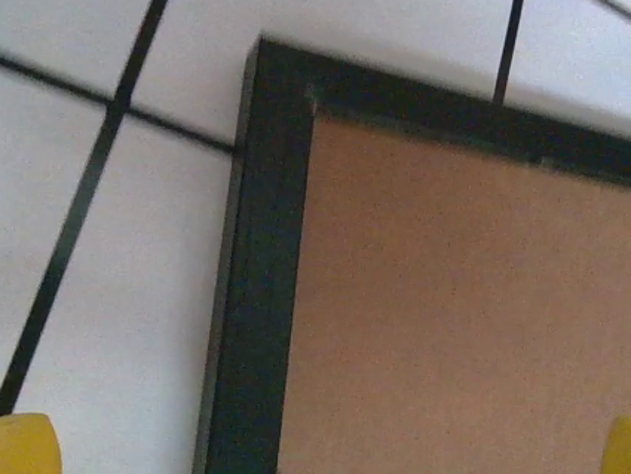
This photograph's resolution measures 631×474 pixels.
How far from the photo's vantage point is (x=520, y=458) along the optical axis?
162mm

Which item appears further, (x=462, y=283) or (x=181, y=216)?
(x=462, y=283)

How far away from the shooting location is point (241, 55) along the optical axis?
0.150 m

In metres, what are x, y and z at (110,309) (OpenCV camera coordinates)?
(-0.045, 0.016, 0.131)

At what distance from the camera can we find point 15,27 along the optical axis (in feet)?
0.432

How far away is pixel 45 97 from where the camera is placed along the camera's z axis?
0.433 feet

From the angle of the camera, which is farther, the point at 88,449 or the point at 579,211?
the point at 579,211

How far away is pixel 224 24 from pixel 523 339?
119 mm

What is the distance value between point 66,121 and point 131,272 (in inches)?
1.47

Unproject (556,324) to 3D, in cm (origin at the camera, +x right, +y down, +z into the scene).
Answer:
(7.1, 2.6, 17.3)

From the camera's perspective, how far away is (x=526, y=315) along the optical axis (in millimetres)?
169

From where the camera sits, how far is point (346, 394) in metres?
0.147

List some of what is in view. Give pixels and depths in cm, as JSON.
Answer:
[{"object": "board", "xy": [517, 361], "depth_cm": 16.6}]

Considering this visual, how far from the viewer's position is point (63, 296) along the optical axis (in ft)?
0.419

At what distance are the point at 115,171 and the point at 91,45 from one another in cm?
3.1

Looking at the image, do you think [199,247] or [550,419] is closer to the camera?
[199,247]

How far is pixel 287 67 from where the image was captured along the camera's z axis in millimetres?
147

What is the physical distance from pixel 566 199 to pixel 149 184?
124mm
